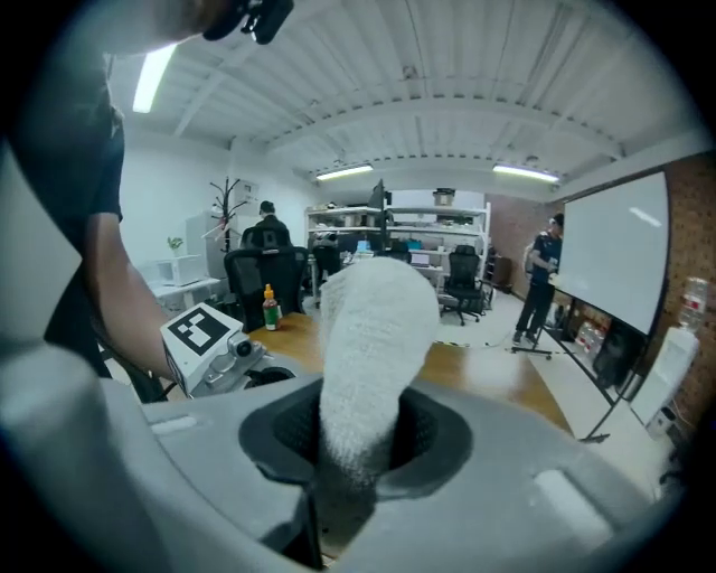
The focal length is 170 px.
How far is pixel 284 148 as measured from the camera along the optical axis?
2224 millimetres

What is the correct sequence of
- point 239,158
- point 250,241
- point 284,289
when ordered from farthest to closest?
1. point 239,158
2. point 284,289
3. point 250,241

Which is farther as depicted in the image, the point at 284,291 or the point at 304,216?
the point at 304,216

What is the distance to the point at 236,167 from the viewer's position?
193.3cm

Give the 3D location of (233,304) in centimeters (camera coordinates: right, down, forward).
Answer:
(-89.0, 12.6, 101.6)

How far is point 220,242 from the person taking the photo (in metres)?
1.60

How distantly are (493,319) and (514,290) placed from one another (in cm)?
246.5

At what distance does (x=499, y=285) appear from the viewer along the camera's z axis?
4151 millimetres

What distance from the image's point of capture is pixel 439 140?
6.769ft

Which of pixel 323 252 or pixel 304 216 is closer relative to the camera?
pixel 323 252

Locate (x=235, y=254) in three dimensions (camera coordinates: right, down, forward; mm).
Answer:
(-667, -174, 774)

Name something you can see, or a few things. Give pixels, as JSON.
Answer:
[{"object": "white cloth", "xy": [369, 359]}]

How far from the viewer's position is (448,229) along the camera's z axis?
2763 mm

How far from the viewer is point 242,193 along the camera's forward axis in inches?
82.25

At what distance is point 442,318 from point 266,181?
3.79 metres

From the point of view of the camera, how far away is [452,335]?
1987 mm

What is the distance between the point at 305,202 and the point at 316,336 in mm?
3855

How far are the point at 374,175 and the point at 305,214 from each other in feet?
5.87
